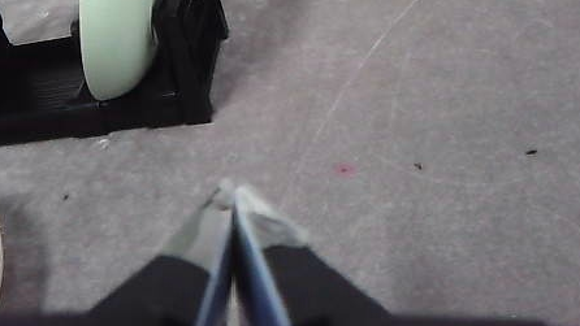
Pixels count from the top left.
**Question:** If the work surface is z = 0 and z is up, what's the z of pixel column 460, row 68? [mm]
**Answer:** 0

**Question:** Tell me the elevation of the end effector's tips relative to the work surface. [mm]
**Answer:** 121

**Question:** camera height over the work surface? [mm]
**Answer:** 215

